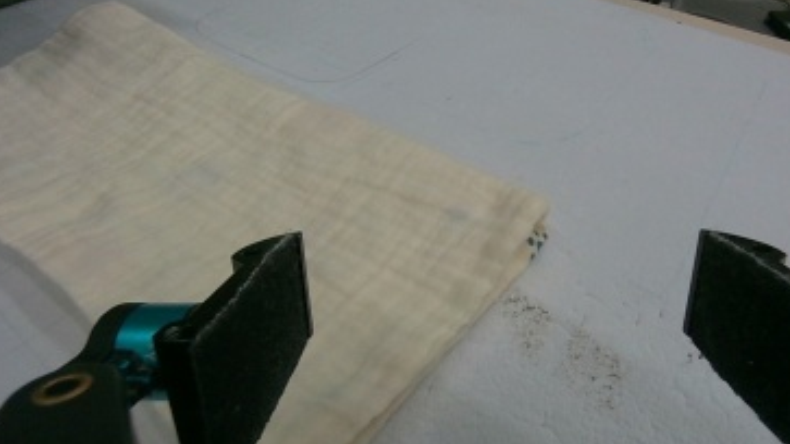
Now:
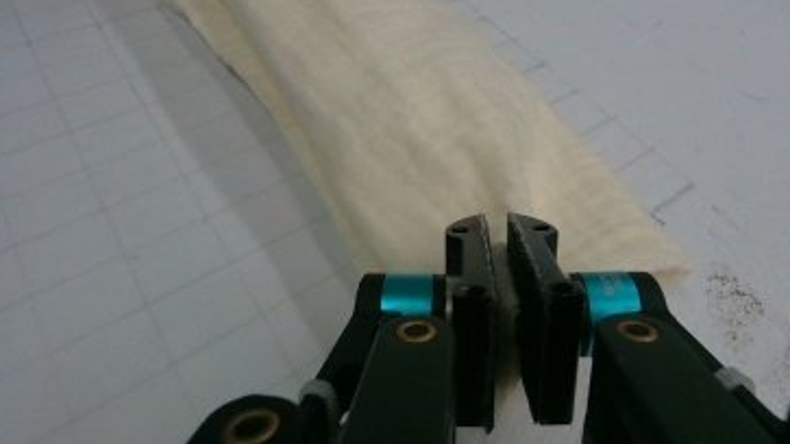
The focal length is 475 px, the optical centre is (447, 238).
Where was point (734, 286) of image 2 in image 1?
[525, 303]
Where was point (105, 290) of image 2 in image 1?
out of view
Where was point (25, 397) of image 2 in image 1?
out of view
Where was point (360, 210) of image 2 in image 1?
hidden
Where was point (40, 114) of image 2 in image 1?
out of view
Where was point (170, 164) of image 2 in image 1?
[14, 334]
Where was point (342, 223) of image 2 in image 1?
hidden
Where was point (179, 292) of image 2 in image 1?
out of view
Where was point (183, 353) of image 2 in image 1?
out of view
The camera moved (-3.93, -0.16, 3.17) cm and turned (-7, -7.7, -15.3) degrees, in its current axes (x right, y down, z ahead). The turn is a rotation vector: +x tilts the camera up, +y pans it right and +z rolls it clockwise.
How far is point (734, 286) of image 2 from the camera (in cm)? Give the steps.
Same point in image 1: (525, 303)
Lens distortion: small
With the camera's turn undone = (525, 303) rotated by (7, 7.7, 15.3) degrees = (578, 273)
Disparity in x = 578 - 734 = -156 px
Pixels from centre = 578 - 447 = 131 px
Depth = (focal length × move right - pixels from centre × move ahead) / disparity = (475 × (-3.93) - 131 × 3.17) / (-156) = (-1866.75 - 415.27) / (-156) = -2282.02 / (-156) = 14.6 cm
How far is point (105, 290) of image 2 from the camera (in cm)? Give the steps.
Same point in image 1: out of view, so can't triangulate
Depth ≈ 12.7 cm
